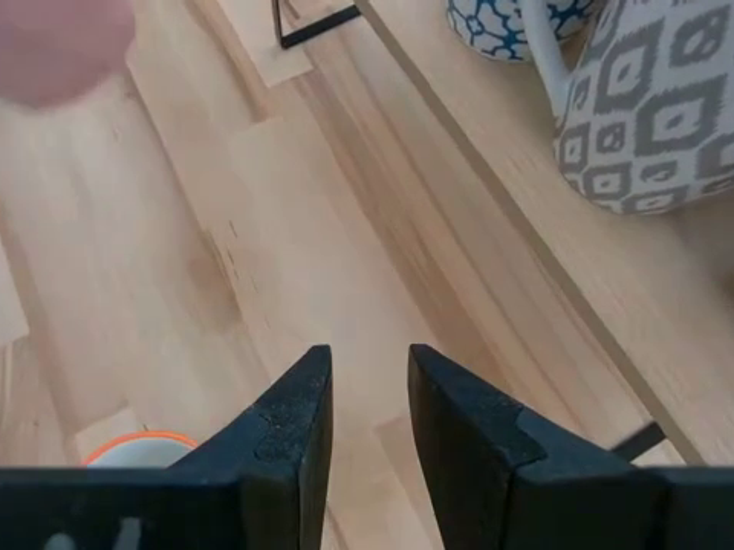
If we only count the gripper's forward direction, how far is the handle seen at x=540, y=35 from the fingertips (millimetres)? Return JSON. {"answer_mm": 111}
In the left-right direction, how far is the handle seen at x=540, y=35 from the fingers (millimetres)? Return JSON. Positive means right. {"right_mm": 70}
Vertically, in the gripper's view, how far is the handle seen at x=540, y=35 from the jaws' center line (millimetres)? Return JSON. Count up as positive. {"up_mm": 77}
